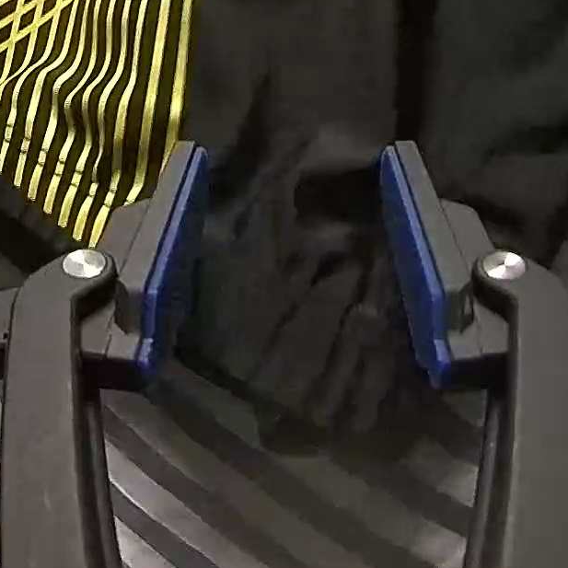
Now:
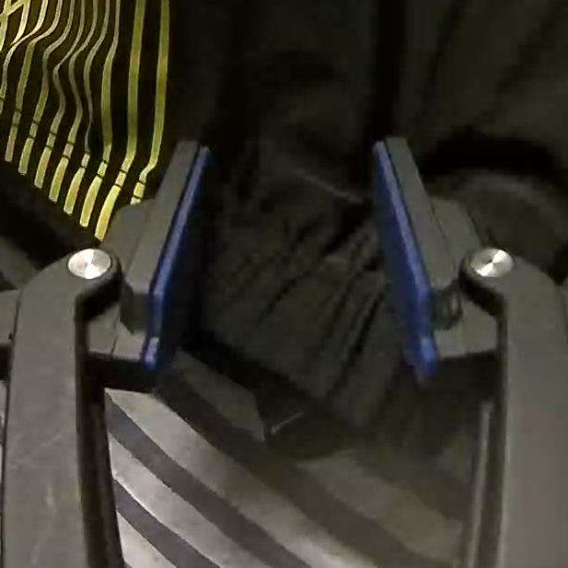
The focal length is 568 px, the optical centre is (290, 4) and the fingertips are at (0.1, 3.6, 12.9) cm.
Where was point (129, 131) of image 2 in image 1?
[138, 163]
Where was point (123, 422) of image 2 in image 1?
[117, 424]
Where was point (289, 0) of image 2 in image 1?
[300, 55]
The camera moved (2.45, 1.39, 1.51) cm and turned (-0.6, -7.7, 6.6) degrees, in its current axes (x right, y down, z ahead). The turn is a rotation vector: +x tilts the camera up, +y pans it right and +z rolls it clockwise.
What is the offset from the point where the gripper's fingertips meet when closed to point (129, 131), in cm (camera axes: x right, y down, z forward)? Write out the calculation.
Same point in image 1: (138, 163)
Lens distortion: noticeable, but triangulation still works here
With the camera's turn undone = (138, 163) rotated by (0.6, 7.7, -6.6) degrees = (236, 165)
Shift in x = 236 - 129 = 107 px
Pixels from centre = 236 - 290 = -54 px
Depth = (focal length * move right - pixels from centre * move ahead) / shift = (568 * 2.45 - (-54) * 1.51) / 107 = (1391.6 - (-81.54)) / 107 = 1473.14 / 107 = 13.8 cm
Right of the camera: about -4.1 cm
Down from the camera: about 3.2 cm
Offset = (right, down, depth) - fingertips = (-4.1, 3.2, 13.8) - (0.1, 3.6, 12.9) = (-4.2, -0.4, 0.9) cm
Would the fingertips close on that exact spot? maybe
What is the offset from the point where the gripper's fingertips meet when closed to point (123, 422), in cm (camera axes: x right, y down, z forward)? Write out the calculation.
Same point in image 1: (117, 424)
Lens distortion: too large to triangulate
Depth: about 11.0 cm
Right of the camera: about -4.2 cm
Down from the camera: about 10.5 cm
Offset = (right, down, depth) - fingertips = (-4.2, 10.5, 11.0) - (0.1, 3.6, 12.9) = (-4.3, 6.9, -1.9) cm
Would the fingertips close on that exact spot? no
